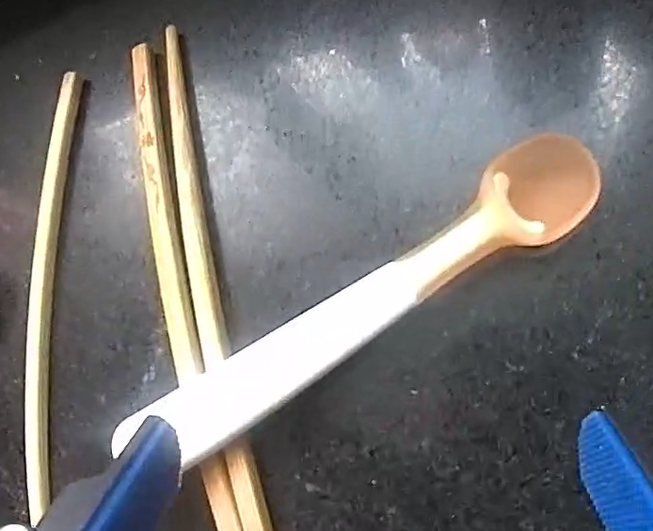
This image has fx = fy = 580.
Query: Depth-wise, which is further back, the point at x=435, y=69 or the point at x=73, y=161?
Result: the point at x=73, y=161
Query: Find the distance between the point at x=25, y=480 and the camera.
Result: 7.1 in
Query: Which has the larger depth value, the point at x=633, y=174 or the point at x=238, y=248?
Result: the point at x=238, y=248
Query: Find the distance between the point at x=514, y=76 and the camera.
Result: 5.9 in
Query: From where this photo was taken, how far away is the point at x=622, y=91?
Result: 5.4 in
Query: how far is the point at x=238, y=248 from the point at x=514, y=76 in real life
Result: 3.6 in
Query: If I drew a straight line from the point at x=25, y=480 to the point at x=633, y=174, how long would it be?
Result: 8.7 in
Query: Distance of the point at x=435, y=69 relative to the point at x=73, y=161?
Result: 5.2 in
